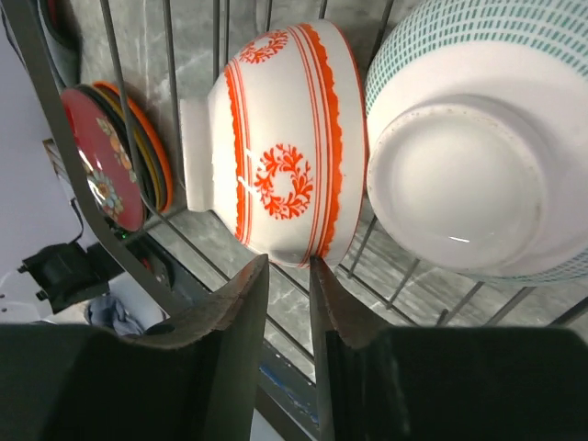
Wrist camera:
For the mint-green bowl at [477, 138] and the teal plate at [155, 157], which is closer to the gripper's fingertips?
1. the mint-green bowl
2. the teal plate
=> 1.
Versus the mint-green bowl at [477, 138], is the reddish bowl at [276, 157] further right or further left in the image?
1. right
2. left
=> 2.
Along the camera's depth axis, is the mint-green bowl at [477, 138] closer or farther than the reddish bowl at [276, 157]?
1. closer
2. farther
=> 1.
